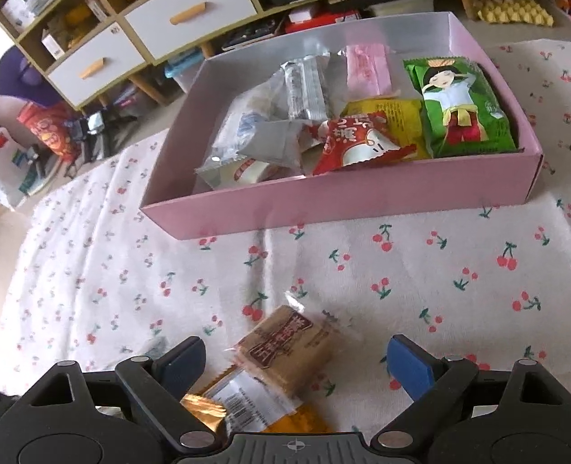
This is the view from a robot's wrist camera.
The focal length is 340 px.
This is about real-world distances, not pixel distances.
* **range the point at (108, 275) to the point at (269, 287):** 16.0 centimetres.
* **distance camera to the point at (269, 287):** 20.2 centimetres.
* **the point at (401, 149) depth from viewpoint:** 15.4 centimetres.
* **measured depth of the point at (536, 307):** 13.9 centimetres.
* **the point at (325, 31) distance to camera:** 28.2 centimetres.
* **measured depth of the point at (432, 288):** 16.8 centimetres.
* **3D distance between the point at (536, 307) and the point at (369, 372):** 9.8 centimetres.
* **depth at the point at (108, 275):** 26.7 centimetres.
